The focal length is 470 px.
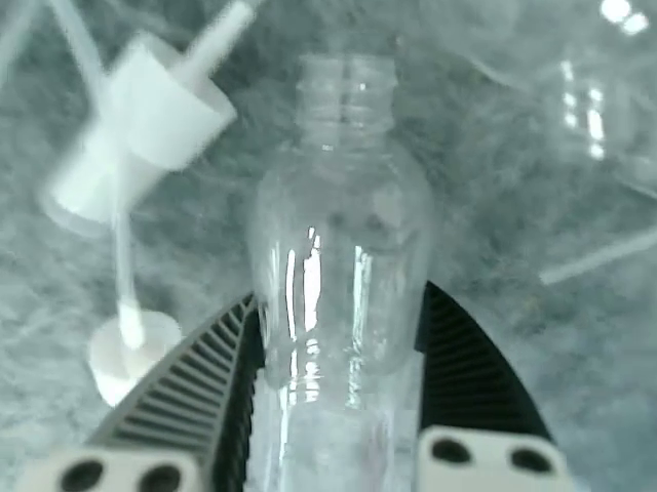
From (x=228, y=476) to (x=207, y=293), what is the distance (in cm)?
6.9

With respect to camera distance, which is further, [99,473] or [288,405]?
[288,405]

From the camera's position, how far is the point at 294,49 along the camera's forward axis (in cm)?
11.0

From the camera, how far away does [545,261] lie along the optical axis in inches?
5.65

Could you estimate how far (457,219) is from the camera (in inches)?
5.26

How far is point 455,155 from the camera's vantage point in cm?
12.4

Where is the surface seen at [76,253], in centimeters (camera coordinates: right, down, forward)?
(-6.6, 0.3, 12.8)

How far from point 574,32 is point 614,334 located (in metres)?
0.106

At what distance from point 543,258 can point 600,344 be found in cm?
4.9

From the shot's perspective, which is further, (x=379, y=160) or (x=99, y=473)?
(x=379, y=160)

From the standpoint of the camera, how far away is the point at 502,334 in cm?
15.8

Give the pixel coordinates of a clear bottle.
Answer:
(344, 205)

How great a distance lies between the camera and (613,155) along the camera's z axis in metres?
0.127

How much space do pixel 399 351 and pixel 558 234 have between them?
59 millimetres

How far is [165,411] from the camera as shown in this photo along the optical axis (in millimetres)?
90

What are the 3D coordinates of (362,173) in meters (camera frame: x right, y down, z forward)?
(0.011, -0.018, 0.120)

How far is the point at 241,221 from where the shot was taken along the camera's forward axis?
13.0cm

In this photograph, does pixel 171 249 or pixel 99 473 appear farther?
pixel 171 249
